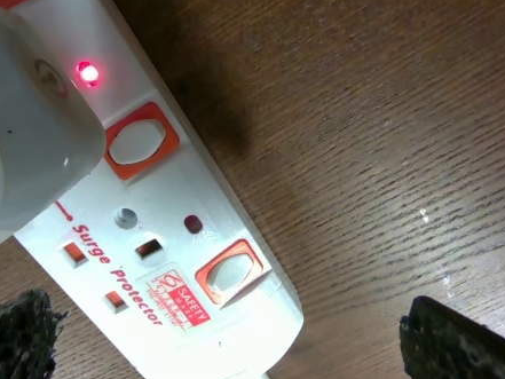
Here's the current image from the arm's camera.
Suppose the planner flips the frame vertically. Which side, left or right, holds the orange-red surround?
left

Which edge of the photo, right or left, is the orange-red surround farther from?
right

